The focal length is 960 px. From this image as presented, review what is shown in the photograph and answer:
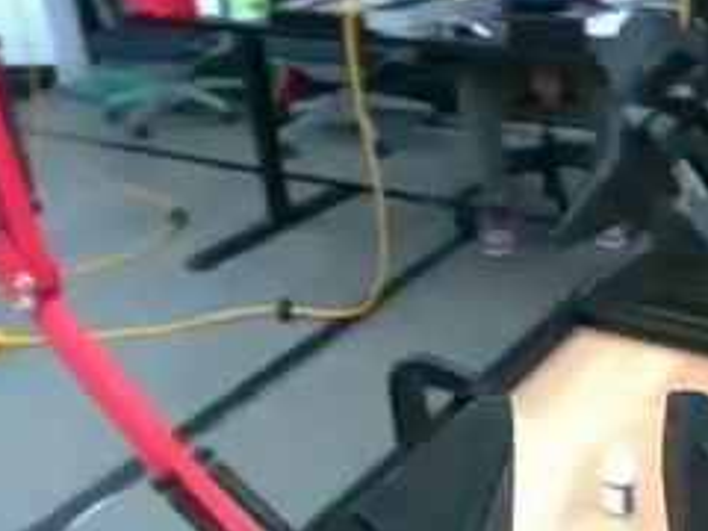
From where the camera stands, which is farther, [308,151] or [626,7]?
[308,151]

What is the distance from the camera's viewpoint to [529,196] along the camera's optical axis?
3253mm

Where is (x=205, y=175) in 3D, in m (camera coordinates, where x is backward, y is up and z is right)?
(-4.192, 0.379, -0.608)

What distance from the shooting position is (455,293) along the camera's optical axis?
2838 mm

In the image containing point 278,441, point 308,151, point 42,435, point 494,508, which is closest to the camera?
point 494,508

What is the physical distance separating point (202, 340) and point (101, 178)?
169.8 centimetres

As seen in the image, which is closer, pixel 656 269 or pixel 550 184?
pixel 656 269

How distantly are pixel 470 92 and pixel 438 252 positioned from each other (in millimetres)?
627

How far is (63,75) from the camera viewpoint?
5276 millimetres

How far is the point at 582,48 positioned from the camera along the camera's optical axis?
211.5 cm

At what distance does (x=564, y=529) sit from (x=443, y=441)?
1.731ft

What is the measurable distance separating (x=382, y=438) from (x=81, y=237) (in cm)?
186.3

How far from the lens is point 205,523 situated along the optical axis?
0.46m

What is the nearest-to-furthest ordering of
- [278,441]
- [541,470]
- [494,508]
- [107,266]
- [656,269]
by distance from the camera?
[494,508], [656,269], [541,470], [278,441], [107,266]

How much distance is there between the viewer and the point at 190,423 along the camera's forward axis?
94.54 inches

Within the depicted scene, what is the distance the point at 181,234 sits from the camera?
3.58 metres

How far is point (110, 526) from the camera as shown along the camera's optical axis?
2.08 meters

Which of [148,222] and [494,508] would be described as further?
[148,222]

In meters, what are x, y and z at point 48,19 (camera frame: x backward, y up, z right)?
(-5.167, 1.252, -1.521)

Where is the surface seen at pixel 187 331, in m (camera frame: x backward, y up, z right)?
(-2.873, -0.192, -0.467)

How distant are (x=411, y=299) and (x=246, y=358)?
20.22 inches

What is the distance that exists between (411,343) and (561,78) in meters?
0.82

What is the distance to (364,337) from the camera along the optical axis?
267.4 cm
